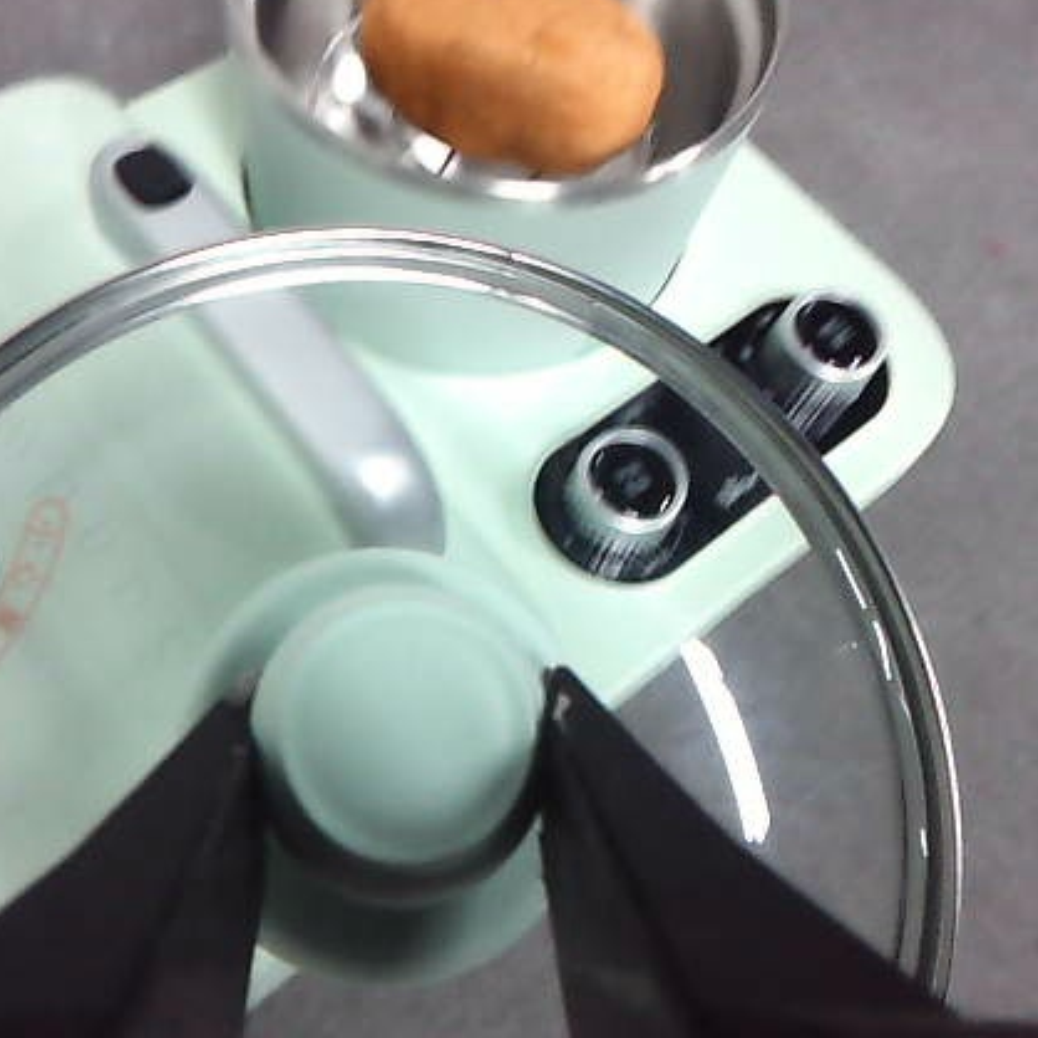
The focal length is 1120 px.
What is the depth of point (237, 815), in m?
0.100
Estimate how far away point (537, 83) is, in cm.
31.6
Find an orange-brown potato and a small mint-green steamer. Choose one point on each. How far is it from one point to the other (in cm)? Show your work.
Orange-brown potato: pixel (512, 48), depth ≈ 31.3 cm
Small mint-green steamer: pixel (495, 219), depth ≈ 28.7 cm
Offset in the image plane ≈ 5.3 cm
Depth offset = 31.3 − 28.7 = 2.6 cm
Total distance = √(offset in the image plane² + depth offset²) = √(5.3² + 2.6²) = 5.9 cm
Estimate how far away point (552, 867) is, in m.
0.107
